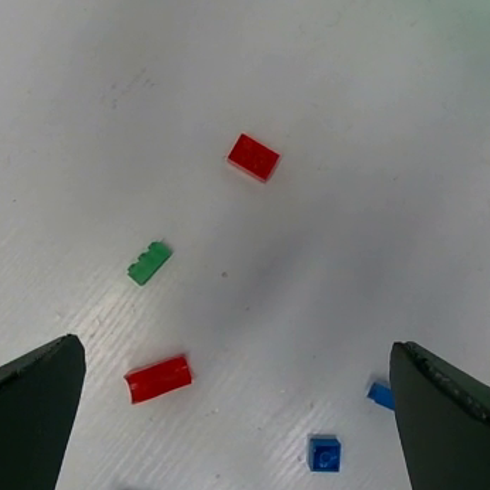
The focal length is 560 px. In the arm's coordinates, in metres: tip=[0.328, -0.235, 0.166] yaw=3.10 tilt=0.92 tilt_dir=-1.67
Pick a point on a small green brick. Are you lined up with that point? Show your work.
Small green brick: pixel (156, 252)
Where the gripper would land if lowered vertically: (229, 325)
Error right in the picture ≈ -0.040 m
Error up in the picture ≈ 0.039 m
Picture right, in the arm's axes = (cos(yaw), sin(yaw)) = (cos(3.10), sin(3.10)) = (-0.999, 0.042)
Picture up, in the arm's axes = (-sin(yaw), cos(yaw)) = (-0.042, -0.999)
Move = error right × picture right + error up × picture up = -0.040 × (-0.999, 0.042) + 0.039 × (-0.042, -0.999) = (0.038, -0.041) m
New position = tip + move = (0.328, -0.235) + (0.038, -0.041) = (0.366, -0.276) m
Distance to move = √(0.038² + (-0.041)²) = 0.056 m
Lined up (within 0.02 m)? 0.056 ≥ 0.02, so no
